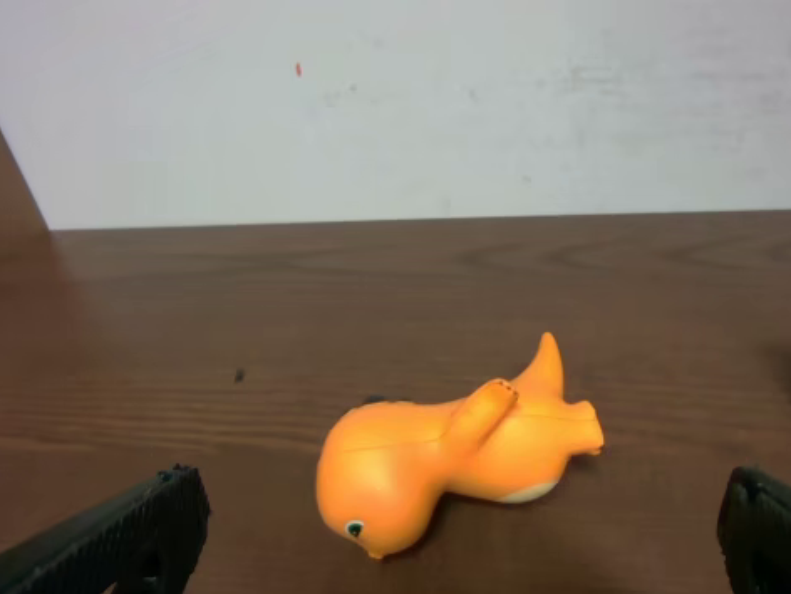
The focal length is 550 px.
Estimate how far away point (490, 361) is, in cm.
39.4
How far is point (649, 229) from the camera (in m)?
0.564
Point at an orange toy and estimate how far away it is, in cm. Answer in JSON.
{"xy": [486, 445], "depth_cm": 25.1}
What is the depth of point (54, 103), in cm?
57.5
